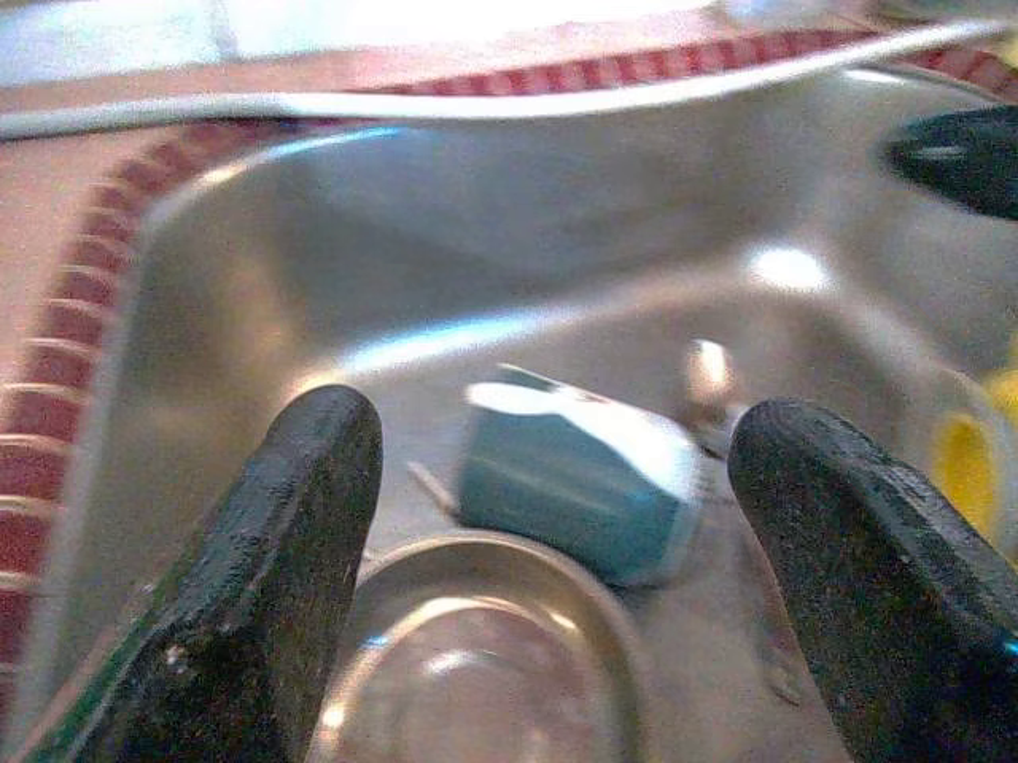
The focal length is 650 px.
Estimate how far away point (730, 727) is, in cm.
25.4
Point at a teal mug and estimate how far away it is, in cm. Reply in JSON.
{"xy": [579, 485], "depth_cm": 25.8}
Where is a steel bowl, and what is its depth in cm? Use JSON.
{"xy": [462, 676], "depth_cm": 24.9}
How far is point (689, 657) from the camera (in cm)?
27.2
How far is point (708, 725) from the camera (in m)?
0.255
